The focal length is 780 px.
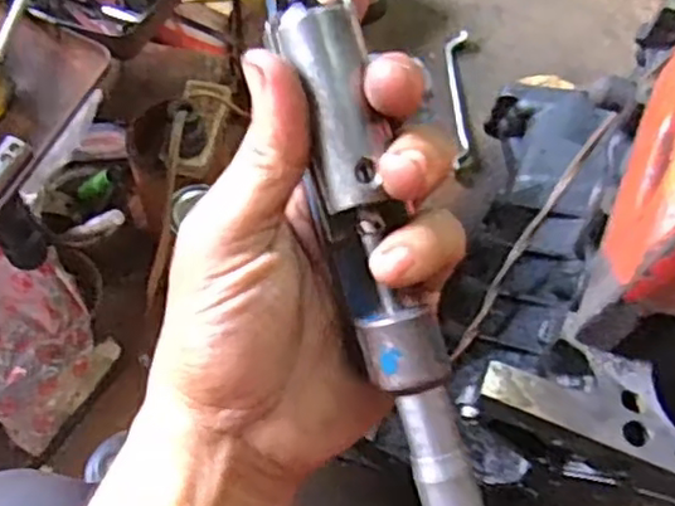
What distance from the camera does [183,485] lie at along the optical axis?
24.0 centimetres

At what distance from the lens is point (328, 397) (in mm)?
243

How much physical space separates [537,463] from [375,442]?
0.146 m

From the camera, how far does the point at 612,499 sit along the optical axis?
545 mm

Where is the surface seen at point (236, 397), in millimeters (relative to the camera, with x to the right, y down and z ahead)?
(-31, 44, 233)

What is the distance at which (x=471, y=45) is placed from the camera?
106.3cm

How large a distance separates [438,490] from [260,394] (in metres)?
0.058

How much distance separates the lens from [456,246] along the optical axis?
24.1 cm

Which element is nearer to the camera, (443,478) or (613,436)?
(443,478)

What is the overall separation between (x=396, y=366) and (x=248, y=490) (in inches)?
2.62

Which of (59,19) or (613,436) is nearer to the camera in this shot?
(613,436)

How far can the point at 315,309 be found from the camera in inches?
9.86

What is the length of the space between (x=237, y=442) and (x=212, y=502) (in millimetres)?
21

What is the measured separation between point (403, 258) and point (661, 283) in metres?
0.251

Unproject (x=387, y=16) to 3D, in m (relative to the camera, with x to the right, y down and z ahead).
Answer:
(0.061, -0.312, 1.073)

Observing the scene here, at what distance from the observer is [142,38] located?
0.541m

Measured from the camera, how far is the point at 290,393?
0.239m

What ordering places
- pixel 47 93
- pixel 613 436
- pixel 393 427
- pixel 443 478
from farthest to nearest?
pixel 393 427 > pixel 47 93 > pixel 613 436 > pixel 443 478

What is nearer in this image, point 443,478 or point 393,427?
point 443,478

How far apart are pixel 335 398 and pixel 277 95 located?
0.094 meters

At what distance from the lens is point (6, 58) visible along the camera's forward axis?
0.520 m

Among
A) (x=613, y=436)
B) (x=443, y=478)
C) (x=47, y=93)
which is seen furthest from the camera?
(x=47, y=93)

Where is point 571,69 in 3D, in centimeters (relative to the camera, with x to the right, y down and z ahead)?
(28.5, -22.6, 103.4)
